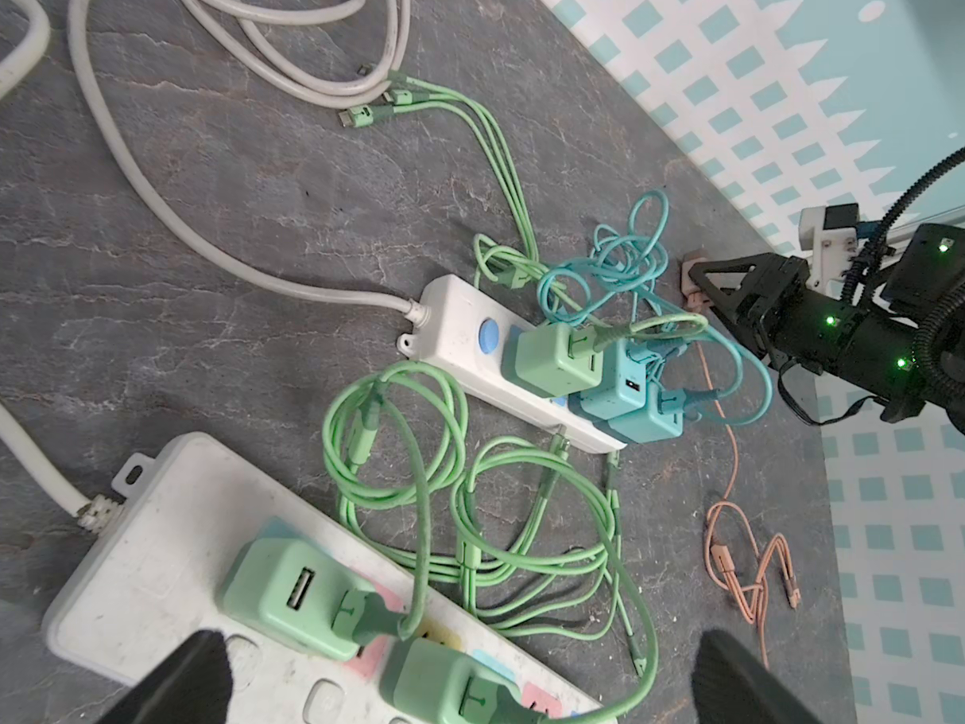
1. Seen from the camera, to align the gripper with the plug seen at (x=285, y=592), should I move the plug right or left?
Right.
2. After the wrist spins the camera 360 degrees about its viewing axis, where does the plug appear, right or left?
Left.
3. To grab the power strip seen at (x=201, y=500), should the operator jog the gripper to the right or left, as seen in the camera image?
Left.
